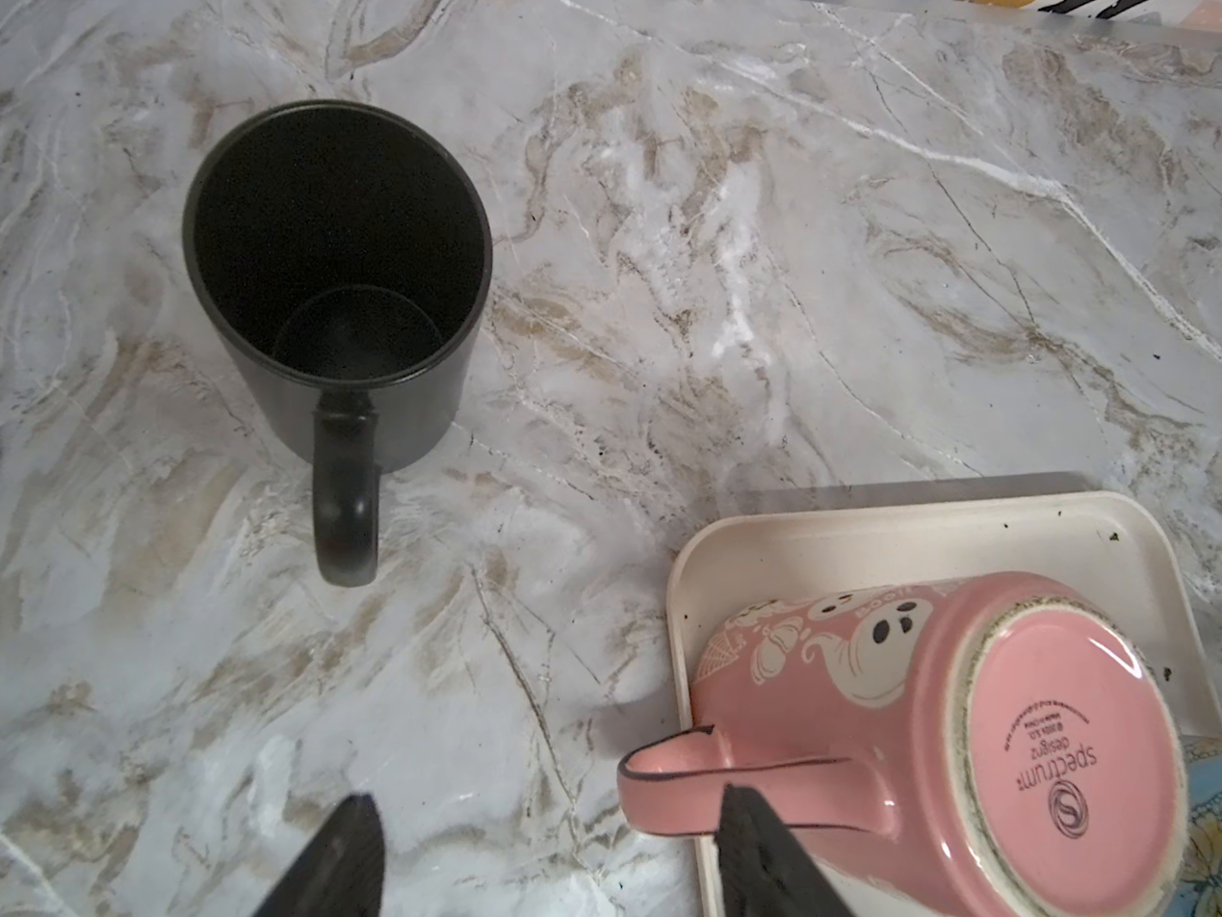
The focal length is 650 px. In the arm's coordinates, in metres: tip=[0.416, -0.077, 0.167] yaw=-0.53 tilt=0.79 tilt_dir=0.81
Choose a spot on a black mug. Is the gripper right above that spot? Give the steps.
Black mug: pixel (333, 214)
Going straight down, the gripper lands at: (452, 740)
Error right in the picture ≈ -0.053 m
Error up in the picture ≈ 0.163 m
Picture right, in the arm's axes = (cos(yaw), sin(yaw)) = (cos(-0.53), sin(-0.53)) = (0.863, -0.506)
Picture up, in the arm's axes = (-sin(yaw), cos(yaw)) = (0.506, 0.863)
Move = error right * picture right + error up * picture up = -0.053 * (0.863, -0.506) + 0.163 * (0.506, 0.863) = (0.037, 0.167) m
New position = tip + move = (0.416, -0.077) + (0.037, 0.167) = (0.453, 0.090) m
Distance to move = sqrt(0.037^2 + 0.167^2) = 0.171 m
Lined up (within 0.02 m)? 0.171 >= 0.02, so no
